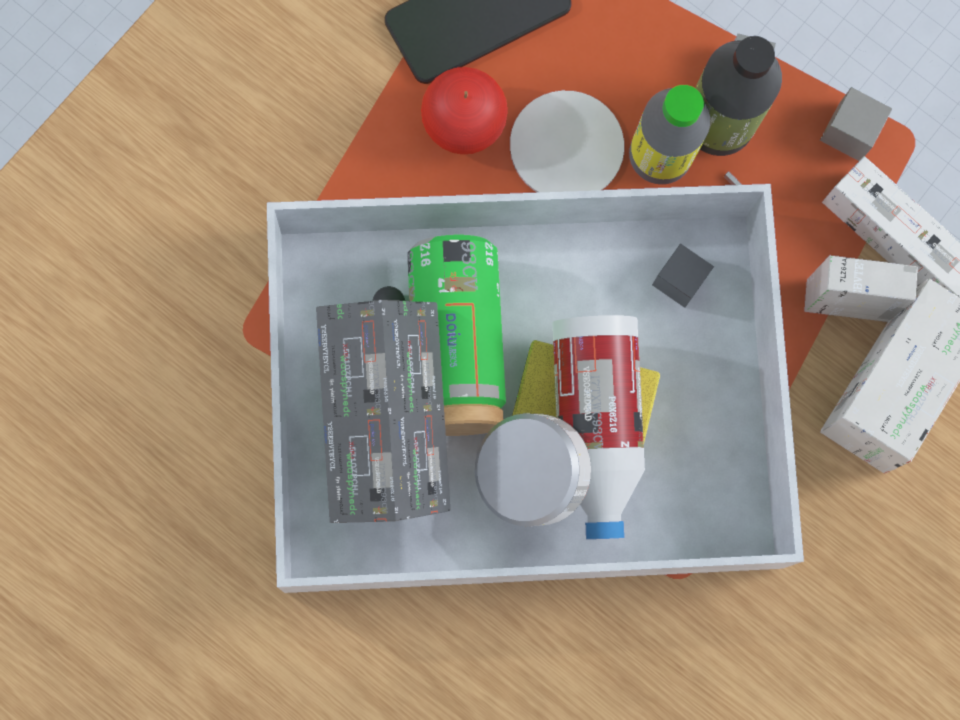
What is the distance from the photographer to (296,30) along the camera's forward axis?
141.7cm

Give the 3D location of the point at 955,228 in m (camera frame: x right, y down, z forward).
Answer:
(0.657, -0.182, 2.300)

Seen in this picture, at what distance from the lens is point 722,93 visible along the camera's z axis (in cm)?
129.9

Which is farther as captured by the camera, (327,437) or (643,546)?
(643,546)

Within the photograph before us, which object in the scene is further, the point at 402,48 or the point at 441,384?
the point at 402,48

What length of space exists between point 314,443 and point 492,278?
19.7 cm

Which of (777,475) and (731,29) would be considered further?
(731,29)

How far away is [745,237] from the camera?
1.39 meters

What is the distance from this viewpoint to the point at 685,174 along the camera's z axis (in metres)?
1.40

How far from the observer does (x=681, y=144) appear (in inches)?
51.64

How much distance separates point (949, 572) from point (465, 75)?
562mm

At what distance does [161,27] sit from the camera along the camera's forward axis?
141.2 cm

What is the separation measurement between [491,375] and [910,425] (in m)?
0.33

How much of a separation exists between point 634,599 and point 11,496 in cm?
50.5

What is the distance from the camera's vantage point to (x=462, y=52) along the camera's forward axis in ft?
4.62

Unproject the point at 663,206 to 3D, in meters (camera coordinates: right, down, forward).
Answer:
(0.149, -0.125, 1.353)

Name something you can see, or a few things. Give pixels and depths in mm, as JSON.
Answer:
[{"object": "block", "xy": [682, 275], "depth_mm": 1349}, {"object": "phone", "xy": [463, 30], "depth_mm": 1413}]

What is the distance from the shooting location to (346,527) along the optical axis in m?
1.33
